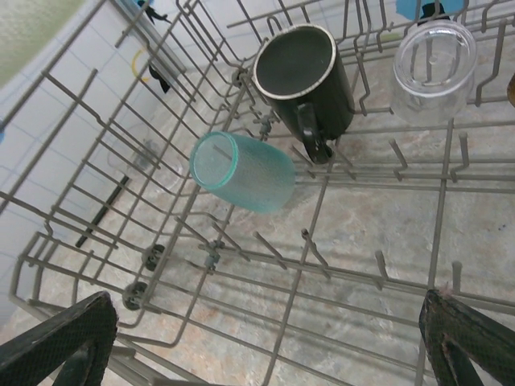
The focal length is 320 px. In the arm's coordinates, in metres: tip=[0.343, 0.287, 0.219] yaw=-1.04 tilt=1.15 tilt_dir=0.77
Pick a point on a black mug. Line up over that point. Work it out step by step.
Black mug: pixel (299, 72)
Spot straight below the gripper: (392, 378)
Offset right in the picture ≈ -0.004 m
Offset up in the picture ≈ 0.226 m
Picture right, in the arm's axes = (cos(yaw), sin(yaw)) = (cos(-1.04), sin(-1.04)) = (0.506, -0.862)
Picture up, in the arm's axes = (-sin(yaw), cos(yaw)) = (0.862, 0.506)
Move = offset right * picture right + offset up * picture up = -0.004 * (0.506, -0.862) + 0.226 * (0.862, 0.506) = (0.193, 0.118) m
Target = tip + move = (0.343, 0.287) + (0.193, 0.118) = (0.536, 0.405) m
Length of the move = sqrt(0.193^2 + 0.118^2) = 0.226 m
Lined up already (within 0.02 m)? 0.226 >= 0.02, so no
